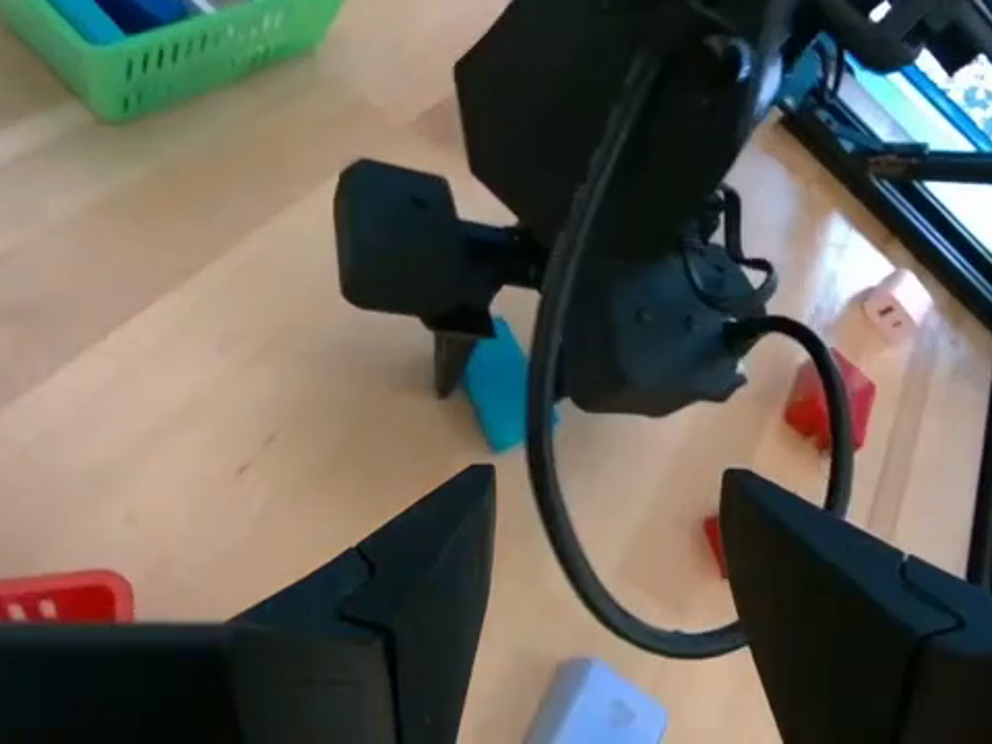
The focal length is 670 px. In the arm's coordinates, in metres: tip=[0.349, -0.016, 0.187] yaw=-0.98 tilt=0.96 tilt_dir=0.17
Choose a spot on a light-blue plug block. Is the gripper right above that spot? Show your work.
Light-blue plug block: at (600, 711)
Spot straight below the gripper: (323, 636)
Error right in the image ≈ 0.107 m
Error up in the image ≈ -0.025 m
Image right, in the arm's axes = (cos(yaw), sin(yaw)) = (cos(-0.98), sin(-0.98)) = (0.557, -0.830)
Image up, in the arm's axes = (-sin(yaw), cos(yaw)) = (0.830, 0.557)
Move = error right × image right + error up × image up = 0.107 × (0.557, -0.830) + (-0.025) × (0.830, 0.557) = (0.039, -0.103) m
New position = tip + move = (0.349, -0.016) + (0.039, -0.103) = (0.388, -0.119) m
Length of the move = √(0.039² + (-0.103)²) = 0.110 m
Lined up (within 0.02 m)? 0.110 ≥ 0.02, so no
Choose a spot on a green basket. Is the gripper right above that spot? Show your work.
Green basket: at (172, 63)
Spot straight below the gripper: (323, 636)
Error right in the image ≈ -0.108 m
Error up in the image ≈ 0.224 m
Image right, in the arm's axes = (cos(yaw), sin(yaw)) = (cos(-0.98), sin(-0.98)) = (0.557, -0.830)
Image up, in the arm's axes = (-sin(yaw), cos(yaw)) = (0.830, 0.557)
Move = error right × image right + error up × image up = -0.108 × (0.557, -0.830) + 0.224 × (0.830, 0.557) = (0.126, 0.214) m
New position = tip + move = (0.349, -0.016) + (0.126, 0.214) = (0.475, 0.198) m
Length of the move = √(0.126² + 0.214²) = 0.248 m
Lined up (within 0.02 m)? 0.248 ≥ 0.02, so no
